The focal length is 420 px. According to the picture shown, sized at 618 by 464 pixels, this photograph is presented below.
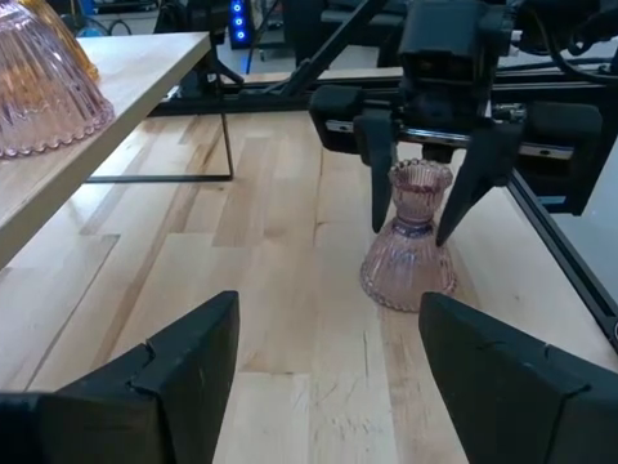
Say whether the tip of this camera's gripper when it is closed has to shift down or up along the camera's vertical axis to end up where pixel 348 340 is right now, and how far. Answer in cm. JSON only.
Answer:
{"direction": "down", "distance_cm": 5.1}

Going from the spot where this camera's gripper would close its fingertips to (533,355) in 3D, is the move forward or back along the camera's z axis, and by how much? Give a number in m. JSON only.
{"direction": "back", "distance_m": 0.038}

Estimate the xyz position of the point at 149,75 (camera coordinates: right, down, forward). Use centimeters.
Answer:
(-10.2, -10.0, 26.2)

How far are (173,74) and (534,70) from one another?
563 mm

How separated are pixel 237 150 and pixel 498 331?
45.1 centimetres

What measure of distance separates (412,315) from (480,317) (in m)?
0.206

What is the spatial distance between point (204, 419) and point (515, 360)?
0.057m

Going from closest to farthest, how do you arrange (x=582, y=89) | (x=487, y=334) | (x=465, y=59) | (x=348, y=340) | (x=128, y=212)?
(x=487, y=334), (x=465, y=59), (x=348, y=340), (x=128, y=212), (x=582, y=89)

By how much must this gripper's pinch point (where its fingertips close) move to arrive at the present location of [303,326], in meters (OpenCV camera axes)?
(-0.010, 0.044, 0.173)

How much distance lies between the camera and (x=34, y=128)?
17.3cm

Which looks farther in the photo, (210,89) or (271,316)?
(210,89)

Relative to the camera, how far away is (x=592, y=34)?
0.276m

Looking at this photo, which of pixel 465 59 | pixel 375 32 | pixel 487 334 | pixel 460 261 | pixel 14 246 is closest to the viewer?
pixel 487 334

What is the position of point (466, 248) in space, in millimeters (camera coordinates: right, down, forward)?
(128, 13, 343)

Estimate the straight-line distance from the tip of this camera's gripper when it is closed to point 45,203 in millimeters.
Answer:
119

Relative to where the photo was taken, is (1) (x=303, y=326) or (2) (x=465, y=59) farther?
(1) (x=303, y=326)

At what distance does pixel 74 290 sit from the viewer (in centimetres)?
31.6

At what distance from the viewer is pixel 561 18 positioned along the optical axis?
0.901ft

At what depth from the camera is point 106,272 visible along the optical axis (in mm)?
332

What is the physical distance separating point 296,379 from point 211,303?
0.170 meters

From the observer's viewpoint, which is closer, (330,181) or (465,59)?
(465,59)

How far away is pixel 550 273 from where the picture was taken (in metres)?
0.317

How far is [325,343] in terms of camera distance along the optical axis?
0.891ft

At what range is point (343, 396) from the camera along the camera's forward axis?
24.1cm

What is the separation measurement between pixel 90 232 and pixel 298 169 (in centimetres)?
21.7

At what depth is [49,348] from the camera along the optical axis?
272 millimetres

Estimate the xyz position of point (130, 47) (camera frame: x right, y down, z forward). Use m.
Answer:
(-0.143, -0.148, 0.329)
